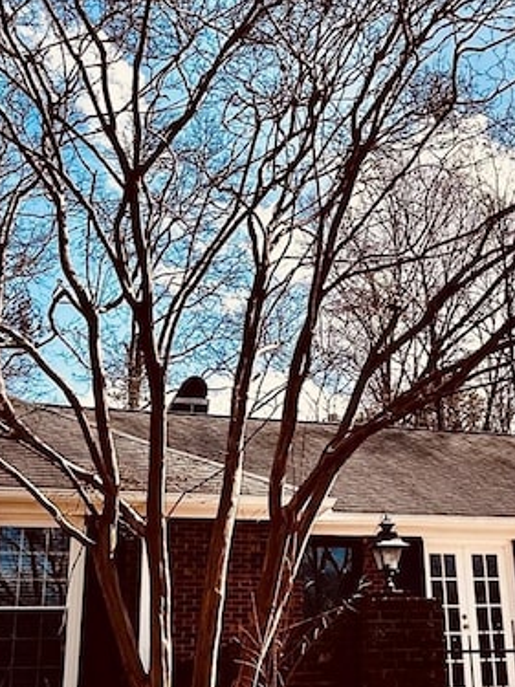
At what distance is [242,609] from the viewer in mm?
10710

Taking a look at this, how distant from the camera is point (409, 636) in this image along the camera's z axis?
7688 mm

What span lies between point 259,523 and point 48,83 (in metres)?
5.76

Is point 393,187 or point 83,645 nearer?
point 393,187

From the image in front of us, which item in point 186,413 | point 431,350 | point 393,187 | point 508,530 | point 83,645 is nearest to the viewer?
point 431,350

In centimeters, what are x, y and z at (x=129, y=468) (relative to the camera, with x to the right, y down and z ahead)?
(-153, 152, 1128)

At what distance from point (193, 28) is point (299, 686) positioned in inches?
216

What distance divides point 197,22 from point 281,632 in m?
4.92

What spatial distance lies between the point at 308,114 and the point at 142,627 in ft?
21.3

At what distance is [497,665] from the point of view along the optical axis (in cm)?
1259

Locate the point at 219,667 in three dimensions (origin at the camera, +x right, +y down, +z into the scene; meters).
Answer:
(-0.30, 2.63, 7.41)

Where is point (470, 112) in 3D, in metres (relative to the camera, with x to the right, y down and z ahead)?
(1.89, -2.05, 8.01)

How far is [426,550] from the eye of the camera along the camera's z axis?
13.1m

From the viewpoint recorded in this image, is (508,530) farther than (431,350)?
Yes

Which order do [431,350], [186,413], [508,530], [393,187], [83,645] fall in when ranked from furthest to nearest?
[186,413] > [508,530] > [83,645] > [393,187] > [431,350]

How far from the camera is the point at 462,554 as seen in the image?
525 inches

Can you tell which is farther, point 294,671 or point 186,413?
point 186,413

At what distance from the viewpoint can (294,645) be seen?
7.76m

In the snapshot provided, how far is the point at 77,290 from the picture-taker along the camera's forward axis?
279 inches

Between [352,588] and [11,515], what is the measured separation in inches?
177

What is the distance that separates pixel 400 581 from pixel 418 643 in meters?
5.11

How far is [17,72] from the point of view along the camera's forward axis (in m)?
7.62

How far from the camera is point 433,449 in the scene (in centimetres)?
1612
